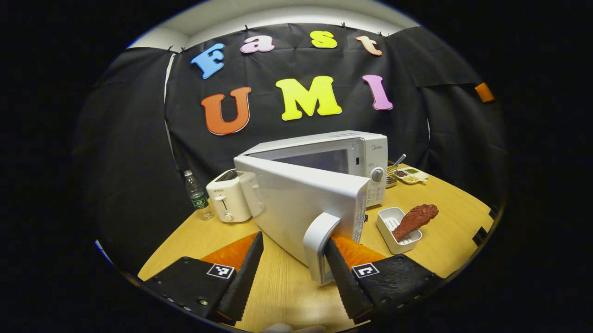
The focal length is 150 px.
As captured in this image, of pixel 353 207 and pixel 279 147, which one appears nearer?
pixel 353 207

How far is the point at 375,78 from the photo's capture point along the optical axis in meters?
0.680

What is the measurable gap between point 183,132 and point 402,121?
134.8 cm

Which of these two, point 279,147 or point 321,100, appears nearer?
point 279,147

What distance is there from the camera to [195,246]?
0.306 metres

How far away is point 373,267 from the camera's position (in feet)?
0.207

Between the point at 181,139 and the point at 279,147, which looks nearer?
the point at 279,147

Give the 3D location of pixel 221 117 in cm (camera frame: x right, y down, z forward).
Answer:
(-39.9, -31.7, 69.4)

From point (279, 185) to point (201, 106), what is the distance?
31.82 inches

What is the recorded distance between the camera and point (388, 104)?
2.392 feet

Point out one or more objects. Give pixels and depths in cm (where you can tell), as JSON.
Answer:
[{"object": "white toaster", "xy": [228, 196], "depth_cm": 40.2}, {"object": "white microwave", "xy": [333, 157]}, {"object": "water bottle", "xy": [197, 194]}, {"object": "door handle", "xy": [318, 247], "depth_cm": 11.7}, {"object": "small white tray", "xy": [388, 221]}]

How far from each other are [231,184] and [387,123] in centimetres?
92.5

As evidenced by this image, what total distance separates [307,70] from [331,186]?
856mm

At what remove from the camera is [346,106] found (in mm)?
742

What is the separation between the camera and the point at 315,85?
70.4cm

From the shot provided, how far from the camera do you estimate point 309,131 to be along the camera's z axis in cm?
76.6

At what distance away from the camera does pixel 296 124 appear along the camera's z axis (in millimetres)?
753

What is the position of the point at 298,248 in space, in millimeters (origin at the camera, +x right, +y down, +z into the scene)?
(7, 160, 225)
